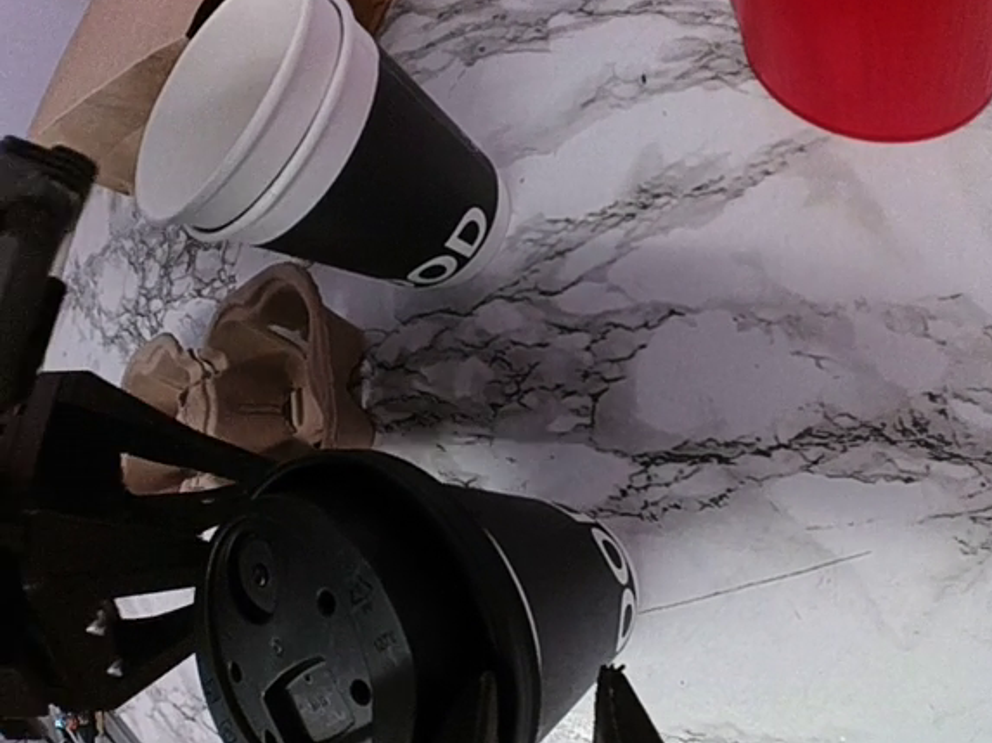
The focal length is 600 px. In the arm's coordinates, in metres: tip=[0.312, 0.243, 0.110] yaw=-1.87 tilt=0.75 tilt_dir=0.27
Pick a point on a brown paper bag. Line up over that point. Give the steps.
Brown paper bag: pixel (128, 40)
Spot straight below the gripper: (546, 701)
Offset right in the image: about -0.252 m
Offset up in the image: about 0.276 m
Image right, in the arm's axes = (cos(yaw), sin(yaw)) = (cos(-1.87), sin(-1.87)) = (-0.295, -0.956)
Image up, in the arm's axes = (-sin(yaw), cos(yaw)) = (0.956, -0.295)
Move = offset right * image right + offset up * image up = -0.252 * (-0.295, -0.956) + 0.276 * (0.956, -0.295) = (0.338, 0.159) m
Target = tip + move = (0.312, 0.243) + (0.338, 0.159) = (0.650, 0.402) m
Length of the move = sqrt(0.338^2 + 0.159^2) = 0.374 m
Already lined up (within 0.02 m)? 0.374 >= 0.02, so no
